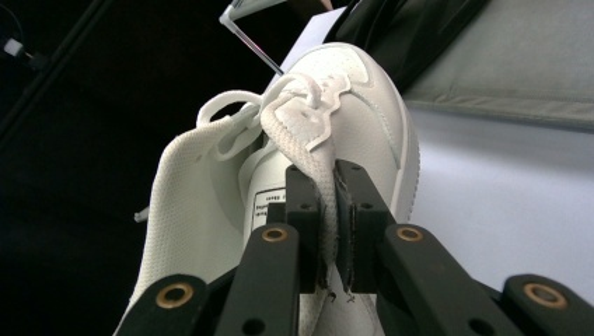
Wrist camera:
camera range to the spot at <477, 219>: 0.261 metres
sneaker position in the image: <350, 111>
